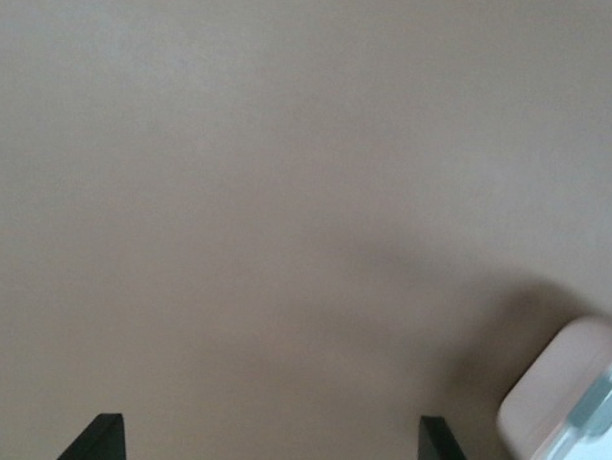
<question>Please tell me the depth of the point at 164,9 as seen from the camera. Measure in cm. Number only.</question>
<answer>56.6</answer>
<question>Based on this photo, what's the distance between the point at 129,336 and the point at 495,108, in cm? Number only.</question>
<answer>52.2</answer>
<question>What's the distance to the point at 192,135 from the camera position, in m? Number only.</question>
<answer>0.587</answer>
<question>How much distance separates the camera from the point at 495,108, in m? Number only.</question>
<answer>0.591</answer>
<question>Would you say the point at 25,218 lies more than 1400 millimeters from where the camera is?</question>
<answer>No</answer>
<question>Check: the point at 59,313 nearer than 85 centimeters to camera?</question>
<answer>Yes</answer>
